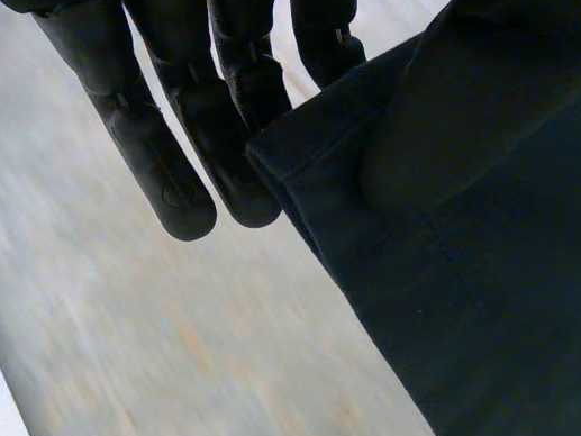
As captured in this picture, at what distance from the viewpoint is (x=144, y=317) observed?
548 millimetres

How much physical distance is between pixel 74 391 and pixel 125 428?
0.255 feet

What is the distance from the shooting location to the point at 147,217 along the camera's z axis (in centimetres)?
57.9

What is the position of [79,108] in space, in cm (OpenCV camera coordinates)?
(-29.1, -15.1, 61.9)

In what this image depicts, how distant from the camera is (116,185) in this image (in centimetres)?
59.0

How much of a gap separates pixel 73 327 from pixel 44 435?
12.7 cm

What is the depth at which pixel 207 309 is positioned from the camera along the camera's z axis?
0.55 meters

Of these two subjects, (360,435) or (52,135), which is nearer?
(360,435)

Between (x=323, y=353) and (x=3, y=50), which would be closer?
(x=323, y=353)

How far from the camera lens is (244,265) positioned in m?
0.55

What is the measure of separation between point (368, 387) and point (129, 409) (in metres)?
0.28

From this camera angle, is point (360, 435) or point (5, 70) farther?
point (5, 70)

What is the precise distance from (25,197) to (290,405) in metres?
0.44

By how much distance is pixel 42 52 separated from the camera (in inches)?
25.33

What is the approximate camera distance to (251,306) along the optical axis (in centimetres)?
54.1

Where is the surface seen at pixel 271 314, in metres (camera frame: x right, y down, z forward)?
(-0.023, 0.118, 0.537)

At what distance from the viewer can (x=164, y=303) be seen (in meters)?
0.55

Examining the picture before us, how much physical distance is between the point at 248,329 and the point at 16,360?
0.29m

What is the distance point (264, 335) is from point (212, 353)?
0.217 feet

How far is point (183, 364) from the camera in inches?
20.91

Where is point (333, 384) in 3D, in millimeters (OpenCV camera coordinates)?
(50, 197, 511)
